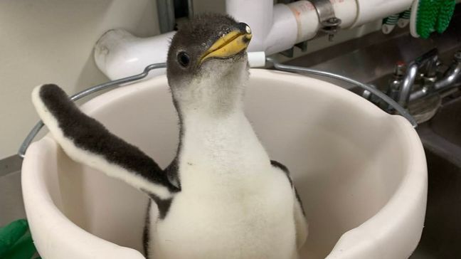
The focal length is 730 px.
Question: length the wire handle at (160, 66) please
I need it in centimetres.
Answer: 29.0 centimeters

